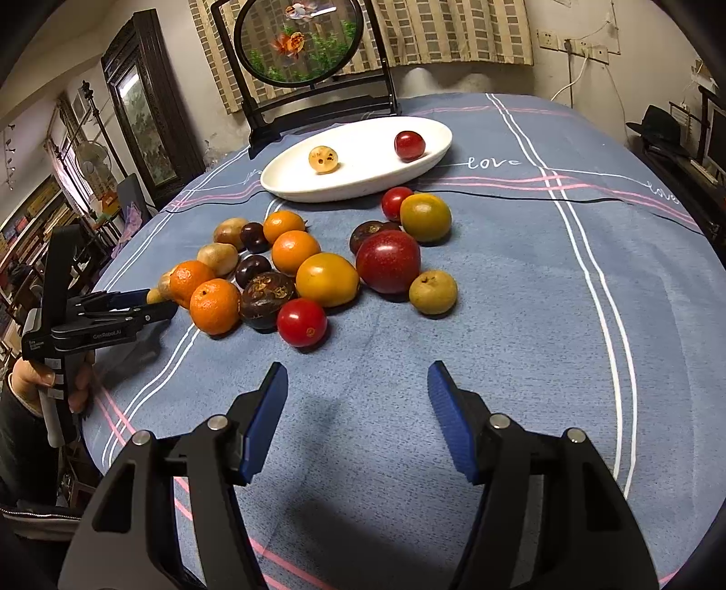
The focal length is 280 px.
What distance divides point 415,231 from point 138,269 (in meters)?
0.420

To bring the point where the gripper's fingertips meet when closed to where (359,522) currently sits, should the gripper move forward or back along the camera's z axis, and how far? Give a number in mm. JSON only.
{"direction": "back", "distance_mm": 37}

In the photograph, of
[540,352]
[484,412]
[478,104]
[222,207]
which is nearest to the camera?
[484,412]

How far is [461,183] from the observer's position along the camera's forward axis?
259mm

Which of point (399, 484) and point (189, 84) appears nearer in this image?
point (399, 484)

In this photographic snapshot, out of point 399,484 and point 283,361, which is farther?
point 283,361

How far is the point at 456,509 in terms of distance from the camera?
0.087 m

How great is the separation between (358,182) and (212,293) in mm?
158

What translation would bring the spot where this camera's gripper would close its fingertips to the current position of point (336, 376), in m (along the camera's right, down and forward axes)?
(-0.014, 0.008, 0.022)

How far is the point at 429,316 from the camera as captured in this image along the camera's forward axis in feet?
0.539

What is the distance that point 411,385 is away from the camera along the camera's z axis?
0.451 feet

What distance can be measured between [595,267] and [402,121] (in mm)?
350

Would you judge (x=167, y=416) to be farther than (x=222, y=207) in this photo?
No

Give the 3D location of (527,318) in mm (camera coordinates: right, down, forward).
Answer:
(100, 13, 144)

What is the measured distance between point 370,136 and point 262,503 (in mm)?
465

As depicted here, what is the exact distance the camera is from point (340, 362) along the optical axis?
157 millimetres

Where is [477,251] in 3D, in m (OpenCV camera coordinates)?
(0.087, -0.033, 0.190)

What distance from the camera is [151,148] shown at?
122.1 cm

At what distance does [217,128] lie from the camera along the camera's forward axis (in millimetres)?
1278

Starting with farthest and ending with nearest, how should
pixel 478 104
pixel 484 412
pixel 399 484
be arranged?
pixel 478 104 → pixel 399 484 → pixel 484 412

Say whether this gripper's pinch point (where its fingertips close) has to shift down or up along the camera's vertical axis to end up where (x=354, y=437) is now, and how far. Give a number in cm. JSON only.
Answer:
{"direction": "down", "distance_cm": 3.2}

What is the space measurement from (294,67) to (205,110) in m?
1.215

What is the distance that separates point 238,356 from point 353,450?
0.349 feet

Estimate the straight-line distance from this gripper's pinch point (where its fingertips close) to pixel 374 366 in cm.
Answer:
2.3

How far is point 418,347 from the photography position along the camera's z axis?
0.151 metres

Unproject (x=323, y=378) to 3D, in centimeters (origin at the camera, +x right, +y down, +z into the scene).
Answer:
(-2.0, 4.6, 15.2)

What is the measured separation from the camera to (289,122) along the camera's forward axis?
561 mm
